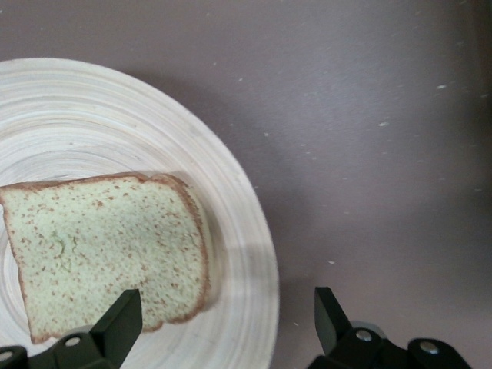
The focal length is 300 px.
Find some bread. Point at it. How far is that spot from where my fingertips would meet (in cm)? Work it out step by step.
Where the fingertips would meet: at (228, 294), depth ≈ 16.4 cm
Bread: at (101, 245), depth ≈ 19.8 cm
Forward = object depth - fingertip depth = 19.8 - 16.4 = 3.4 cm
Right of the fingertips ≈ -8.7 cm
Down from the fingertips ≈ -2.0 cm
Distance = sqrt(forward^2 + right^2 + down^2) = sqrt(3.4^2 + (-8.7)^2 + (-2.0)^2) = 9.6 cm
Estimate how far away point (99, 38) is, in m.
0.217
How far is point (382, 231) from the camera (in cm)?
21.5
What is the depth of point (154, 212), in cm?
19.2
